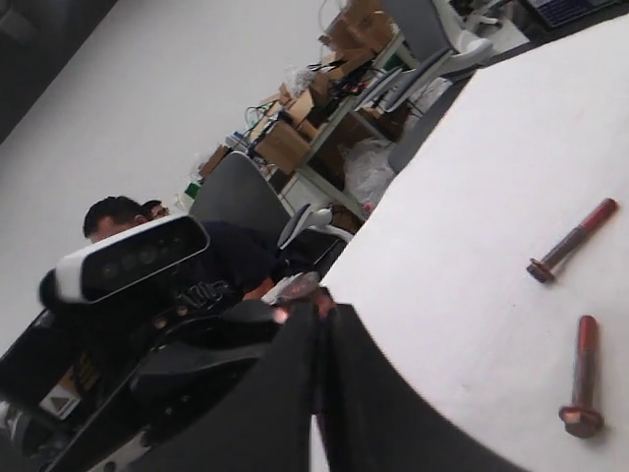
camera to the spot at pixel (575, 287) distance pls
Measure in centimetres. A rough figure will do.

Roughly 31 centimetres.

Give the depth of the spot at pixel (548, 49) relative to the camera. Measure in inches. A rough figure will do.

Estimated at 23 inches.

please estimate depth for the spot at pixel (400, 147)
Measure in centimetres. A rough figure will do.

Somewhere near 195 centimetres.

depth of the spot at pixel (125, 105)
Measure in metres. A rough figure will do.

That's 3.48 metres.

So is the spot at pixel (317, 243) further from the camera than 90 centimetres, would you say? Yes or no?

yes

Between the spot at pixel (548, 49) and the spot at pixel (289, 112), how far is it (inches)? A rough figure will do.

About 66 inches.

